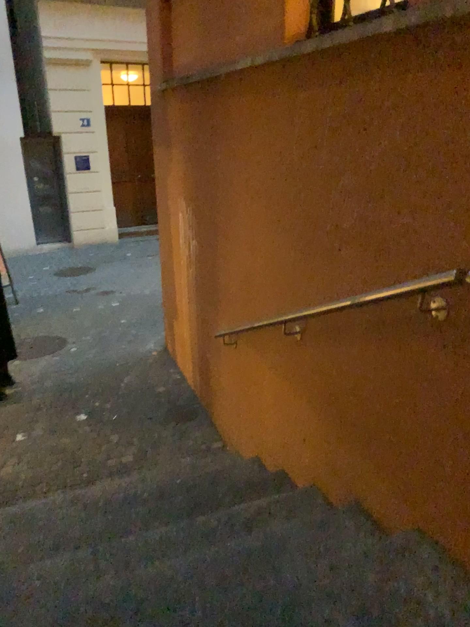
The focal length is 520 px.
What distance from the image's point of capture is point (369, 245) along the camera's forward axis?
70.5 inches

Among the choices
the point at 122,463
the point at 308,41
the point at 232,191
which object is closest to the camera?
the point at 308,41

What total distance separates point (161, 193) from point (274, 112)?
7.72 ft

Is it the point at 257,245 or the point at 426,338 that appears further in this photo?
the point at 257,245

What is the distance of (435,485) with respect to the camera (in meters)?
1.61

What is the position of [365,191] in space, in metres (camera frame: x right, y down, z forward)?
(0.45, -0.40, 1.78)

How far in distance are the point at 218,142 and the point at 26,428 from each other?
2.63 m

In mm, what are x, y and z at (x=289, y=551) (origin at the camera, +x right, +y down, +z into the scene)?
(195, 870, 1845)

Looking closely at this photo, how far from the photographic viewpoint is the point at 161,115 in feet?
14.3

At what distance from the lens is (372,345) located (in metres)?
1.85

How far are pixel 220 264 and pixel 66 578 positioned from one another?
1.99 m

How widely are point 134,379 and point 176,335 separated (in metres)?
0.55

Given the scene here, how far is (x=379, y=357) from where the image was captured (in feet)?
5.95

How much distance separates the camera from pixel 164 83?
165 inches

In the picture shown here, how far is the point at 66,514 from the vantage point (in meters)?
2.69

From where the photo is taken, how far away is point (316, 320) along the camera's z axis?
2.27m

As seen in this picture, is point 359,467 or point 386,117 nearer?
point 386,117

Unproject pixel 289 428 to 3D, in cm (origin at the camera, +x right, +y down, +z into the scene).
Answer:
(28, 62, 263)

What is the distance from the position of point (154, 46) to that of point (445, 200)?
3737 millimetres

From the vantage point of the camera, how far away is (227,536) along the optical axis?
202 cm

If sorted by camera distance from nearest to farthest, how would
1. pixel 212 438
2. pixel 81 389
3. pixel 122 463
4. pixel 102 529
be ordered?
pixel 102 529
pixel 122 463
pixel 212 438
pixel 81 389

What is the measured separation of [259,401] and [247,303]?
0.57m
